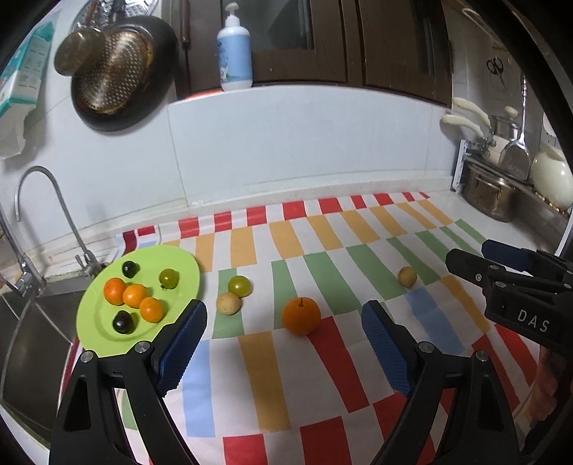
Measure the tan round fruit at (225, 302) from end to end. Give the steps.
Real size ≈ 2.8 cm
Edge pixels: (217, 299), (240, 308)
Size in the image = √((240 - 217)² + (308 - 299)²) = 25 px
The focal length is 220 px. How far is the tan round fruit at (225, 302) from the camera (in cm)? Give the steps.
Depth = focal length × real size / size in the image = 220 × 2.8 / 25 = 24.6 cm
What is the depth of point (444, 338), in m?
0.184
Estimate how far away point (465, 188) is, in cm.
47.2
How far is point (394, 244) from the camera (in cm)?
33.0
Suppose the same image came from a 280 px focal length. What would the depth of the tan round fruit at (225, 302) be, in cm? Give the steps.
Depth = focal length × real size / size in the image = 280 × 2.8 / 25 = 31.4 cm
